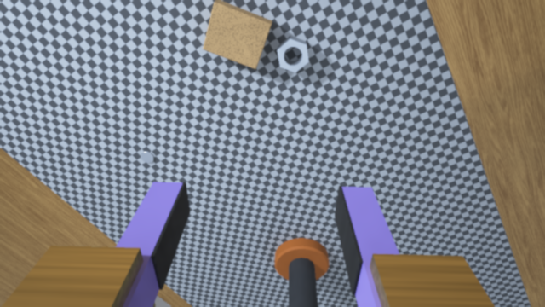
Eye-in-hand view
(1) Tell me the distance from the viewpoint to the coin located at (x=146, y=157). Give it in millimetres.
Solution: 447 mm
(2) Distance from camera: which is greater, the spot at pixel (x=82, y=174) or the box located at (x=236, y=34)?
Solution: the spot at pixel (x=82, y=174)
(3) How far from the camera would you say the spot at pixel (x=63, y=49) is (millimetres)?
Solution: 374 mm
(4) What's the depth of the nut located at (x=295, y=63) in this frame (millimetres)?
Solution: 360 mm
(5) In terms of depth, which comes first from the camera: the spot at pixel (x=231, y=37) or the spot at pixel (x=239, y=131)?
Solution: the spot at pixel (x=231, y=37)
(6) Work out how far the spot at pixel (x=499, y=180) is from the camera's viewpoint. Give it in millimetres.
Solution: 1521 mm
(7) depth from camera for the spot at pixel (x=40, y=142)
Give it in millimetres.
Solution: 445 mm
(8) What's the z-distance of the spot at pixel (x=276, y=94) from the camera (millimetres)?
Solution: 392 mm
